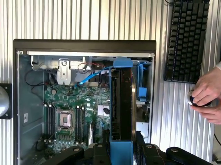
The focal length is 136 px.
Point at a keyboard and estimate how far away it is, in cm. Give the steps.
Location: (186, 41)
Edge pixels: (170, 38), (204, 43)
Apparent span = sqrt((204 - 170)^2 + (43 - 38)^2) = 34 px
Real span ≈ 12.0 cm
Distance from the camera = focal length * real span / apparent span = 136 * 12.0 / 34 = 48.0 cm
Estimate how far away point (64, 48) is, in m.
0.389
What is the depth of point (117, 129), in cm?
11.9
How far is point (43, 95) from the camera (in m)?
0.554
